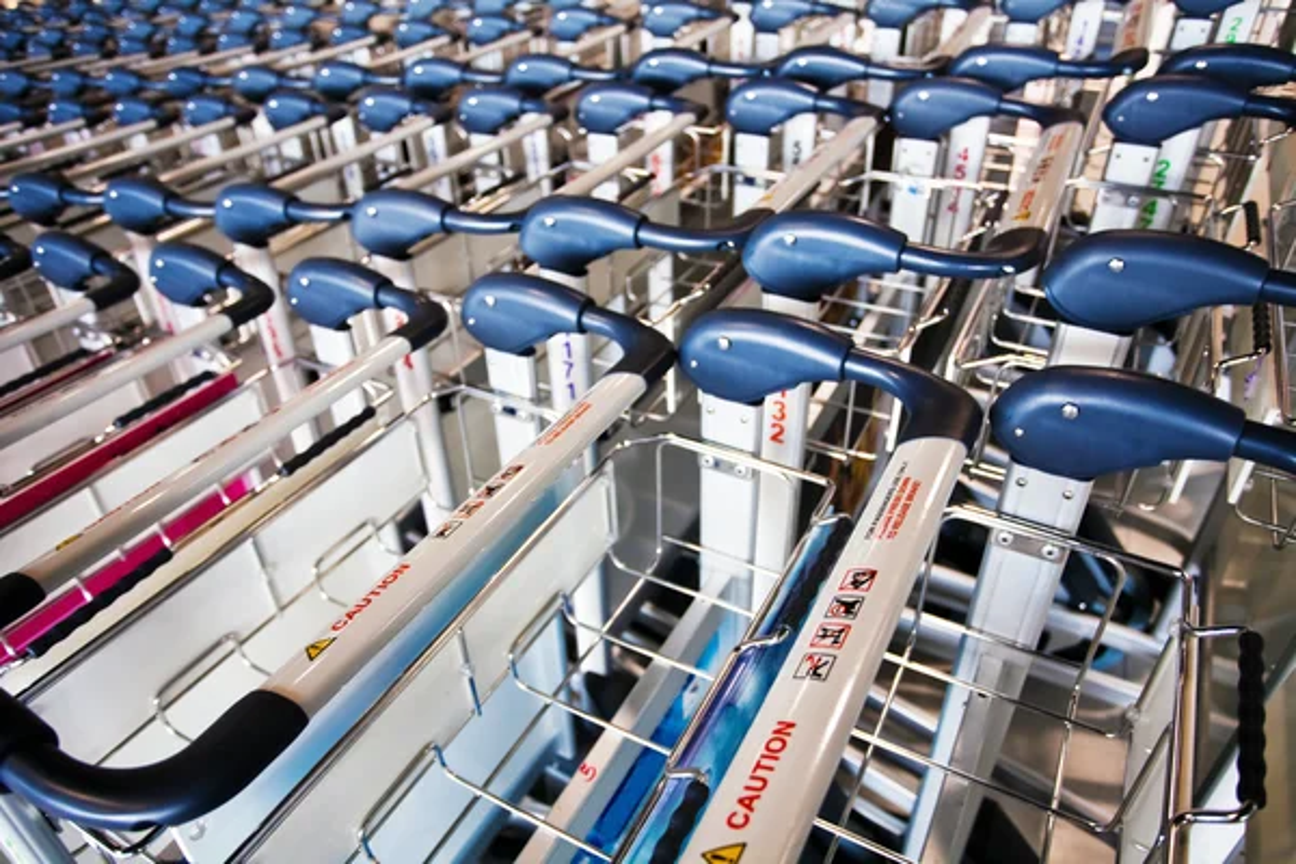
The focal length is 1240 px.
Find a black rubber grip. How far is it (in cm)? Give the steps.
Pixel: (1251, 720)
Opposite edges: (1249, 631), (1258, 808)
Apparent size = sqrt((1258 - 1249)^2 + (808 - 631)^2) = 177 px
Physical size: about 13.0 cm
Distance from the camera = focal length * physical size / apparent size = 1240 * 13.0 / 177 = 91.1 cm
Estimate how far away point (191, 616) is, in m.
1.22
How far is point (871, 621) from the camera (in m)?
0.86
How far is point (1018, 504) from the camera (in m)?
1.17
